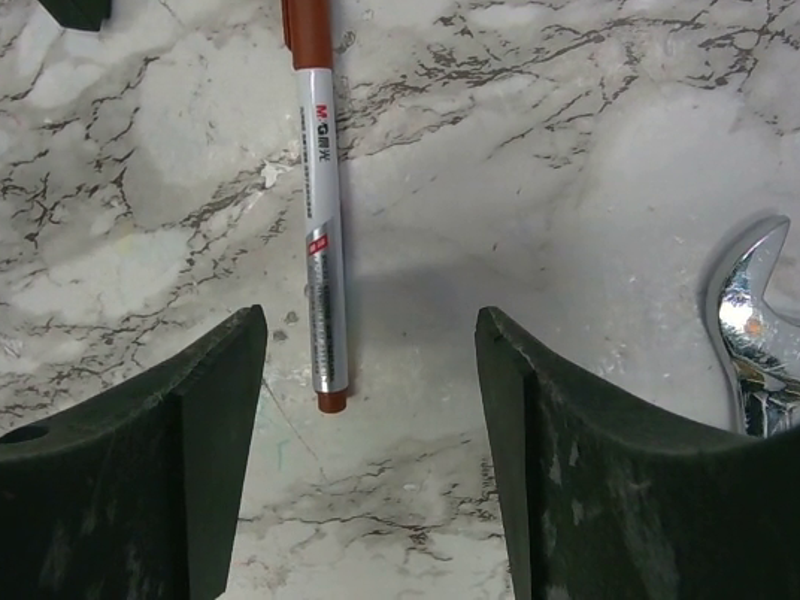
[request] Is the gripper currently to the right of the marker seen at (305, 2), so that it must move left? Return JSON.
[reply] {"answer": true}
[request] Is the wrench seen at (793, 369) inside 21 cm of the manipulator's finger tips? Return JSON.
[reply] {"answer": true}
[request] Say the depth of the marker seen at (305, 2). [centimeters] Return JSON.
[reply] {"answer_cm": 15.5}
